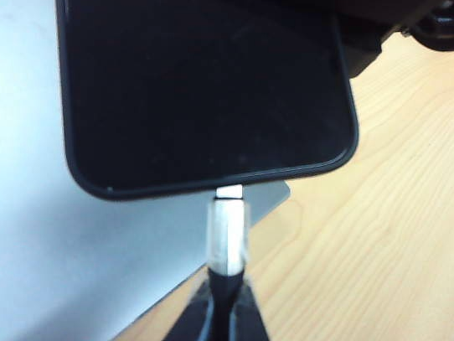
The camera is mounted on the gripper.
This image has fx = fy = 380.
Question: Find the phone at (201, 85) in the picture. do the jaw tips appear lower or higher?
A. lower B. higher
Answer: A

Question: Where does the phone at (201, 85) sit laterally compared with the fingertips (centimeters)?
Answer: left 0.7 cm

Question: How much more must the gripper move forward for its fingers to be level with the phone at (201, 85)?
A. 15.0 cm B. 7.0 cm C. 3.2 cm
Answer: C

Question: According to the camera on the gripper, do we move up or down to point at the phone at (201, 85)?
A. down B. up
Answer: B

